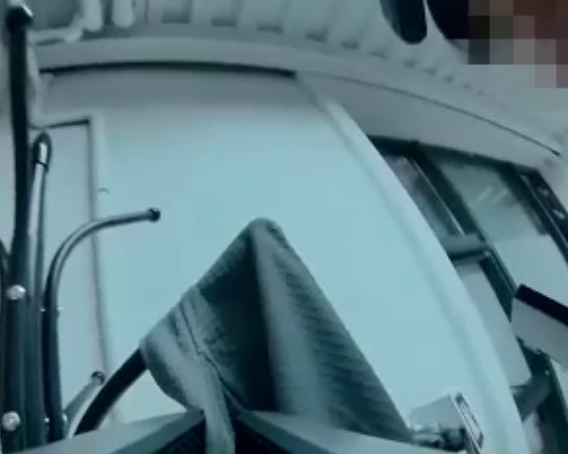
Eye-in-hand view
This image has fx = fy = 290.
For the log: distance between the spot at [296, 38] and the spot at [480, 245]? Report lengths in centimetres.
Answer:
They're about 159.6 centimetres apart.
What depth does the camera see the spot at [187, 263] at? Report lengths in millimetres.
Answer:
Its depth is about 676 millimetres.
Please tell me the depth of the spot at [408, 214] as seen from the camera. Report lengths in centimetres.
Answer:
Somewhere near 106.3 centimetres.
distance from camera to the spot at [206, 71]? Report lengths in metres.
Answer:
Approximately 1.314 metres.
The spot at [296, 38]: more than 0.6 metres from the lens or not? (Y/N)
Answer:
Y.
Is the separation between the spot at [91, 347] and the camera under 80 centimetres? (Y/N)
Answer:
Y.
